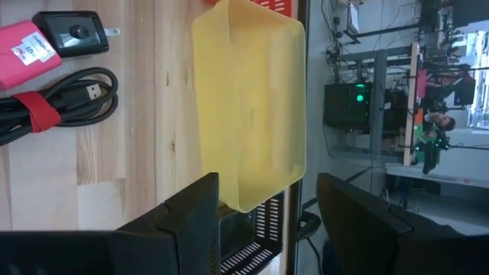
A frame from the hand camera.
Move the end effector until it points at the red strap — how far in each direction, sideways and vertical (cm)? Answer in JSON. Positive means right and up.
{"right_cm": -15.6, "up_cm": 0.9}
How far ahead, along the approach direction, is the red strap from the gripper fingers (cm)? Answer in JSON.
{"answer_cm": 7.6}
